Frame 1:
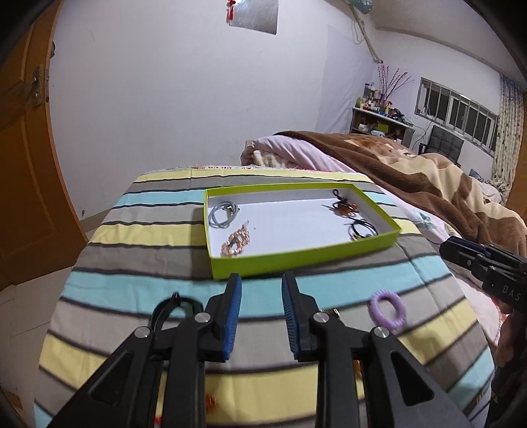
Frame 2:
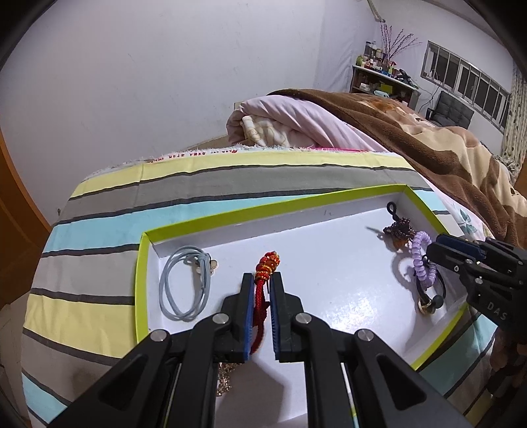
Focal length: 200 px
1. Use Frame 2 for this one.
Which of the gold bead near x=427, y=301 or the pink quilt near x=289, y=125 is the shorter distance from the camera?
the gold bead
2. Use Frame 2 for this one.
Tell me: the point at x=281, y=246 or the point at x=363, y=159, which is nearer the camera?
the point at x=281, y=246
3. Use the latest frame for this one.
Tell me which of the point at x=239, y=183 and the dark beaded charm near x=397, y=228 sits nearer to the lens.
the dark beaded charm near x=397, y=228
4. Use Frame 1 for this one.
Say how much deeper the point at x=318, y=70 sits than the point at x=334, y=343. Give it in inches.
~52.0 in
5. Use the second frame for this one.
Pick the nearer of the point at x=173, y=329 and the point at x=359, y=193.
the point at x=173, y=329
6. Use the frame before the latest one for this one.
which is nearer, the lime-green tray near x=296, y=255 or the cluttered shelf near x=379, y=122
the lime-green tray
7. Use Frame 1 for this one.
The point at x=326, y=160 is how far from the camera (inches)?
~23.9 in
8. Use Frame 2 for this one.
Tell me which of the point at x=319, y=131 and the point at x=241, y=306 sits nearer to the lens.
the point at x=241, y=306
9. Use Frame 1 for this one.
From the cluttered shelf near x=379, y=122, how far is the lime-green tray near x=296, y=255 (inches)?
~102.2 in
